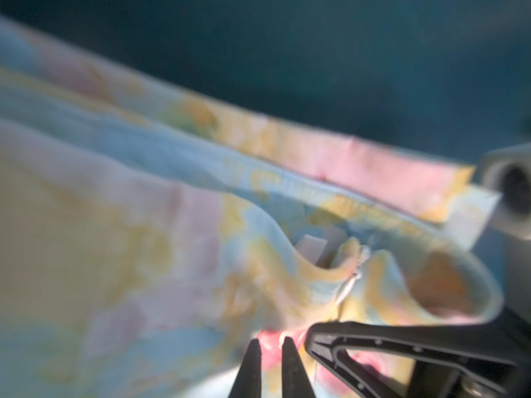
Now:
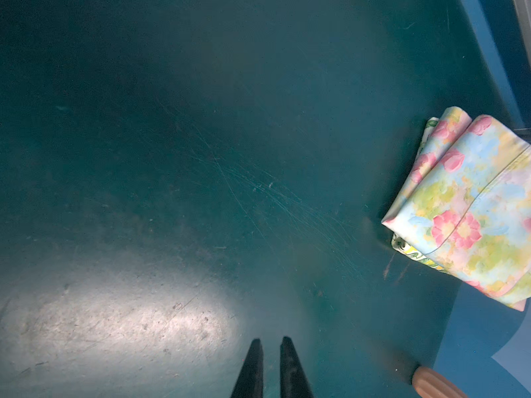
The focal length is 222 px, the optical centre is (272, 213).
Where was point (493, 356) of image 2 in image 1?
out of view
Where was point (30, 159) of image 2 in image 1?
out of view
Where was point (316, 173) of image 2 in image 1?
out of view
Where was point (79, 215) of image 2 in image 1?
out of view
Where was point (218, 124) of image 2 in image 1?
out of view
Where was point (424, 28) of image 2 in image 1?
out of view
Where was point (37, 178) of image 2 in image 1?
out of view
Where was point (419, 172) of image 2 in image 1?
out of view
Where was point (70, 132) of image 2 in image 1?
out of view
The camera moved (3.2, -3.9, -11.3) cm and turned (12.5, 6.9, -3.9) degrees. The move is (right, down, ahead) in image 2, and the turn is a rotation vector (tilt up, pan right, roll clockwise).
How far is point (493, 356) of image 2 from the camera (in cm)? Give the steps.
In image 1: out of view, so can't triangulate
Estimated depth: about 48.5 cm
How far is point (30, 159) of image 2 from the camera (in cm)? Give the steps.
In image 1: out of view, so can't triangulate
Estimated depth: about 13.0 cm
